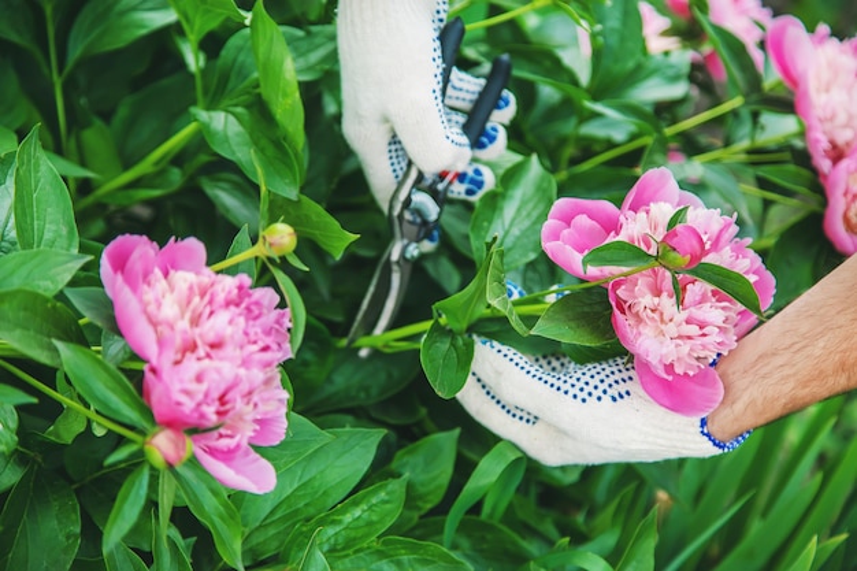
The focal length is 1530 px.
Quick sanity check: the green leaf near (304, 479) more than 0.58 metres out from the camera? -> yes
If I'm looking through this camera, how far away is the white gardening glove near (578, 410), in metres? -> 0.89 metres
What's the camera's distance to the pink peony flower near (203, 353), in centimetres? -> 73 centimetres
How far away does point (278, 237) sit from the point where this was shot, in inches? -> 30 inches
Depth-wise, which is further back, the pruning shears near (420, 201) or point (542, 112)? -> point (542, 112)
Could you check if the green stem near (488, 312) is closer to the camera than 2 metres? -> yes
